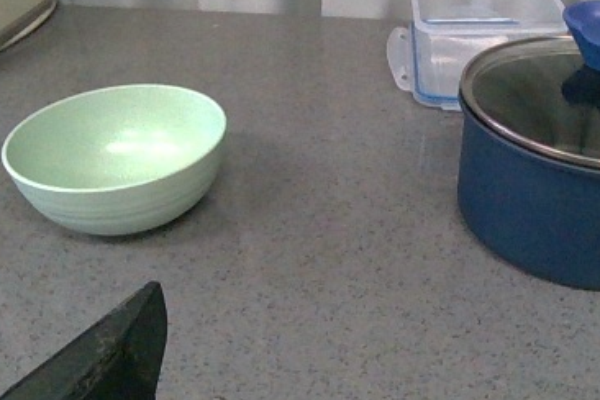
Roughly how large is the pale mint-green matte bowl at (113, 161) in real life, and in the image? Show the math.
True size ≈ 12.5 cm
Edges: (2, 160), (220, 160)
Size in the image = 220 − 2 = 218 px
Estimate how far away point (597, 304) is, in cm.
36.3
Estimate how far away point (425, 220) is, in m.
0.427
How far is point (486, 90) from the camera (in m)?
0.391
